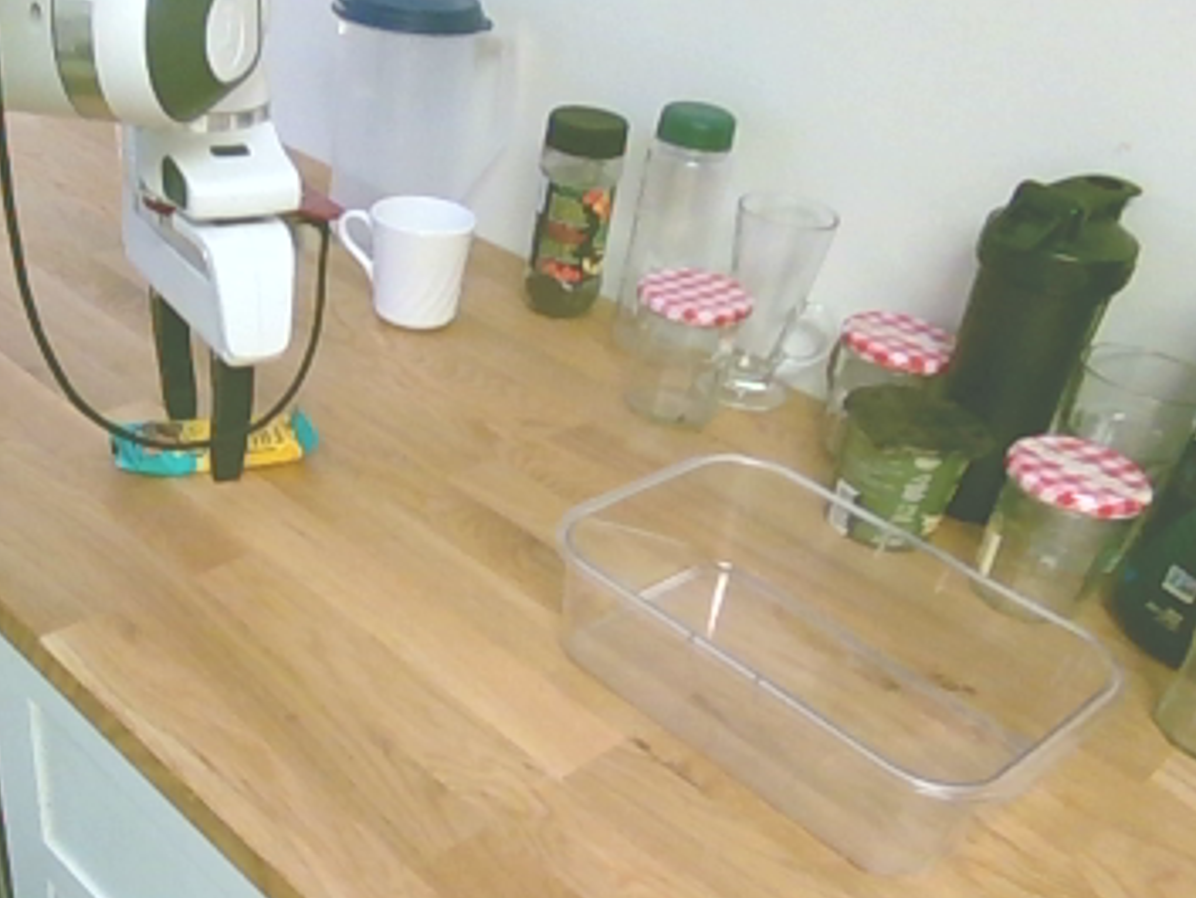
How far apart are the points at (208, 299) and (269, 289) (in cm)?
4.4
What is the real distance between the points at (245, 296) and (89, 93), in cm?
13.1
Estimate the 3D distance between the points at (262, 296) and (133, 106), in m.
0.123
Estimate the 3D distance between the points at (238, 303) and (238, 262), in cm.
2.1
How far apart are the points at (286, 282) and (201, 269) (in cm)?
5.6
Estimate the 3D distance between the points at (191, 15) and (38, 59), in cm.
7.6
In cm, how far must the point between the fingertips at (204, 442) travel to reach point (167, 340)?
6.9
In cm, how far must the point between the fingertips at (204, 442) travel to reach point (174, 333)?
7.2
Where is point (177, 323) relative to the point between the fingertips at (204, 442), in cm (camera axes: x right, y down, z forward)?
-1.6, -7.5, -1.0
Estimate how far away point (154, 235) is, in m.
0.815
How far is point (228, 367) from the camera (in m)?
0.782
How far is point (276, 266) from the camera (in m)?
0.725
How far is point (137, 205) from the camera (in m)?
0.841
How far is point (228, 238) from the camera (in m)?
0.712
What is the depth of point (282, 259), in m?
0.726
